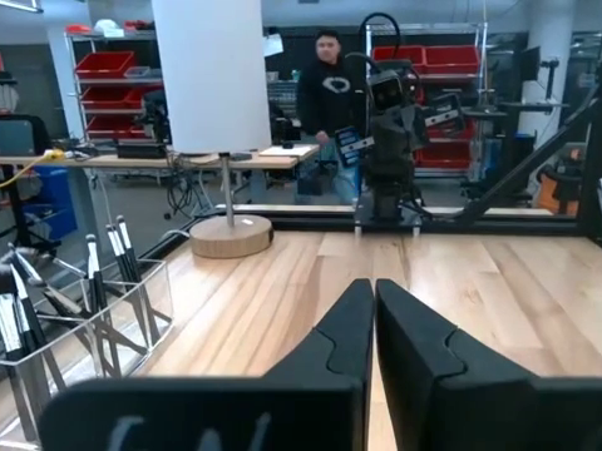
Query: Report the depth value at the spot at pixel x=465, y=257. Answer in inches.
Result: About 24.3 in from the camera.
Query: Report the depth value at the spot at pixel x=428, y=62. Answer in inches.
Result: About 143.1 in from the camera.
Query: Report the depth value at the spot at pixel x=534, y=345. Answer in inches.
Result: About 15.5 in from the camera.
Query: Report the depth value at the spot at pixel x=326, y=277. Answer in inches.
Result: About 22.6 in from the camera.
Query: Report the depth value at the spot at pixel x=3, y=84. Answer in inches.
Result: About 96.3 in from the camera.
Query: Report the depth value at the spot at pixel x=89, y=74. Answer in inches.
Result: About 146.8 in from the camera.
